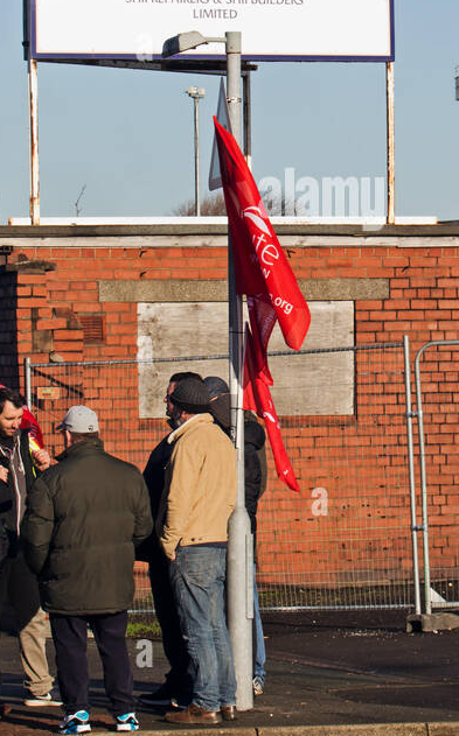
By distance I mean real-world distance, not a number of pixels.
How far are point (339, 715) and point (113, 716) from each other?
1.24m

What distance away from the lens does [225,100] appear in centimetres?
1081

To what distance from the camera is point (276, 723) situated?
32.8ft

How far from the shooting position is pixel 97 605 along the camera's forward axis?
32.3 ft

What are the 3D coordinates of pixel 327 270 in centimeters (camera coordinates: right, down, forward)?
(87, -87, 1639)

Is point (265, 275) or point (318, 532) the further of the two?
point (318, 532)

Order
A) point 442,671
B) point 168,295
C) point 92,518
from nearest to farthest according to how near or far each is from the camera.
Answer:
point 92,518 < point 442,671 < point 168,295

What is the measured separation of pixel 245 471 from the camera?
11099mm

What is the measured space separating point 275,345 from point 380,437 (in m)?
1.25

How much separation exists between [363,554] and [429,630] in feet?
8.78

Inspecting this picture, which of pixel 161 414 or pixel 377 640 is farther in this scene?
pixel 161 414

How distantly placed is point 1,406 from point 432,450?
610cm

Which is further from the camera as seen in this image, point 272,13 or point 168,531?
point 272,13

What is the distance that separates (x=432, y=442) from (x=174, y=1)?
470cm

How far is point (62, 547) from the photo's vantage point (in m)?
9.88

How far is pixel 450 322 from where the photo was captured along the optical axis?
54.3ft

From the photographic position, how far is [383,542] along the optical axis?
641 inches

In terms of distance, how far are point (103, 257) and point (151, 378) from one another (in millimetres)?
1133

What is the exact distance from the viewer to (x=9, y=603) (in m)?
10.8

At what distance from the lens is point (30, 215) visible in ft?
54.7

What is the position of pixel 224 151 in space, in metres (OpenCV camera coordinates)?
(-0.03, -1.27, 10.76)

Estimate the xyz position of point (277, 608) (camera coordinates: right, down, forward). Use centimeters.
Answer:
(39, 195, 1516)

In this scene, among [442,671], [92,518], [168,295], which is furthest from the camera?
[168,295]
